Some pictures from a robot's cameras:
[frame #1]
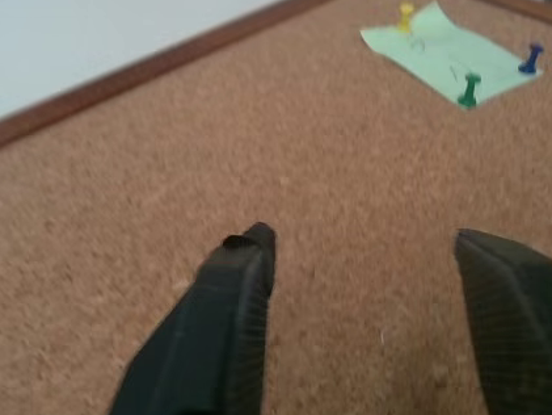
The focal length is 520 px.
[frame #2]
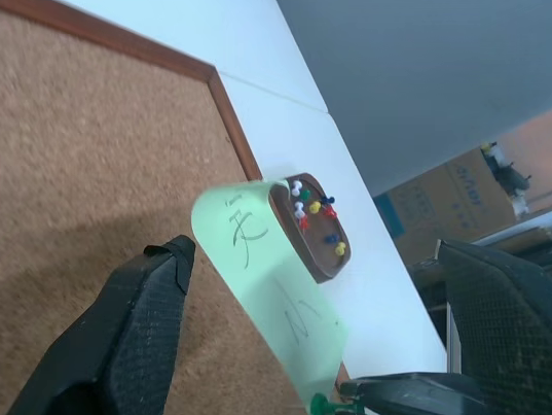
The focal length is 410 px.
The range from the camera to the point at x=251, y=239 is thirteen centimetres.
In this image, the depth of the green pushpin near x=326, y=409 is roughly ten centimetres.
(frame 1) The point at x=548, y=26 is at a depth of twenty-five centimetres.
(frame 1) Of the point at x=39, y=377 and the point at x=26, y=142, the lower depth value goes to the point at x=39, y=377.
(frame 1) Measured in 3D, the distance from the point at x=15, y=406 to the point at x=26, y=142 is twelve centimetres.
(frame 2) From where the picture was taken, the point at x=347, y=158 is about fifty-five centimetres away.
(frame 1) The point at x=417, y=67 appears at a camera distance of twenty-three centimetres.
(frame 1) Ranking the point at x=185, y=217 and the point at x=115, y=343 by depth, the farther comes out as the point at x=185, y=217.
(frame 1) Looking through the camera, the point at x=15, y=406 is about thirteen centimetres away.
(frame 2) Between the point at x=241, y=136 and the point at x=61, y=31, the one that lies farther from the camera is the point at x=241, y=136.
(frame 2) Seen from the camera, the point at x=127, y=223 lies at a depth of seventeen centimetres.
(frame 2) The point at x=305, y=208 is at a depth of thirty-three centimetres.
